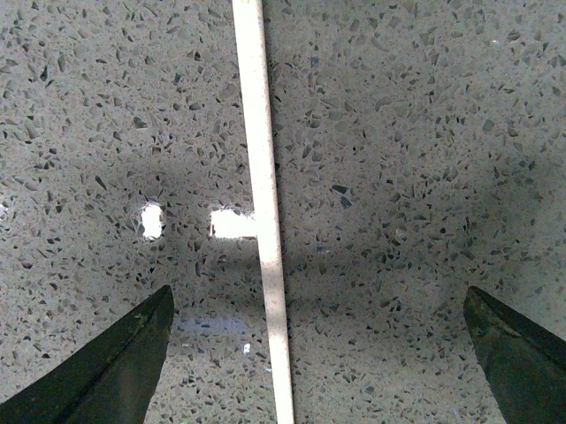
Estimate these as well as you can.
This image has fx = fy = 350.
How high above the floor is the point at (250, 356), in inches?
Its height is 0.0 inches.

